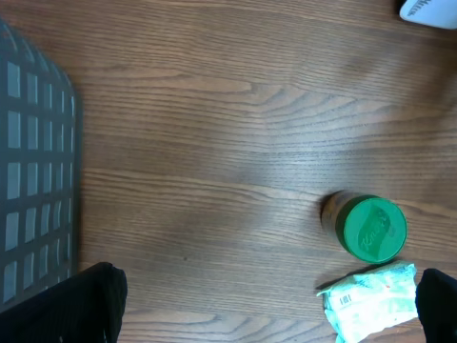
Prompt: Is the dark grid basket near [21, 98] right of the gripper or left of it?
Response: Left.

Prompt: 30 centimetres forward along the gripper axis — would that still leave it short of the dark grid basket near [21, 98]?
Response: Nope.

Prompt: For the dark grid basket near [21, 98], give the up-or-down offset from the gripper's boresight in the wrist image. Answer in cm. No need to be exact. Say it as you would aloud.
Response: Up: two centimetres.

